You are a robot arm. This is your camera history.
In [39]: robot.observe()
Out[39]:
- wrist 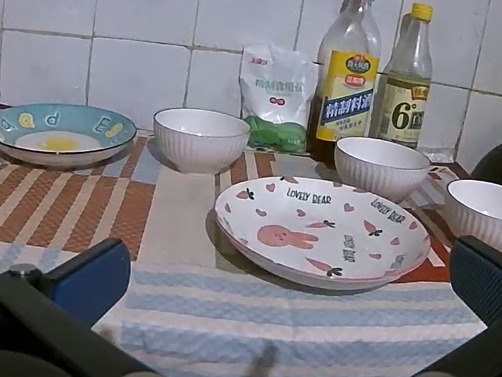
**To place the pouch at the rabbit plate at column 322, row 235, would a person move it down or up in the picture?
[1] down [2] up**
1

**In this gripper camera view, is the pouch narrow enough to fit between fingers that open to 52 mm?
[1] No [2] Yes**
1

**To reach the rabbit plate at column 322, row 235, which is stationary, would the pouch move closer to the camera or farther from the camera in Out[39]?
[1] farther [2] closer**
2

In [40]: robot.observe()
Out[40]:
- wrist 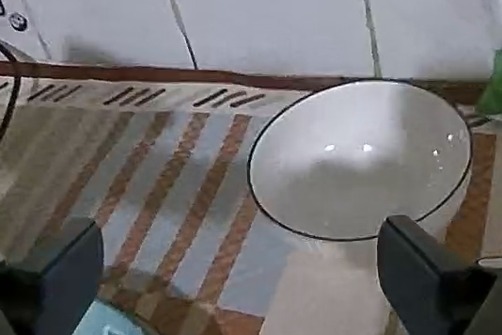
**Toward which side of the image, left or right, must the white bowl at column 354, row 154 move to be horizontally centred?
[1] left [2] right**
1

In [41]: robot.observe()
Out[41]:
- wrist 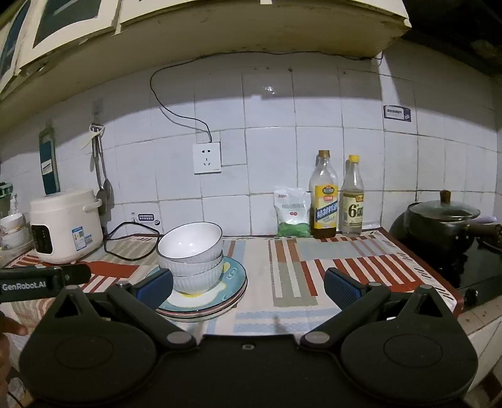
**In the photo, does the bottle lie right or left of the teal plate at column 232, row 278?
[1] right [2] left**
1

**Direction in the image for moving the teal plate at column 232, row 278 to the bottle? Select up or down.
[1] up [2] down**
1

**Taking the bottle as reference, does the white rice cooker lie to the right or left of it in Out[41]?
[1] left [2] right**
1

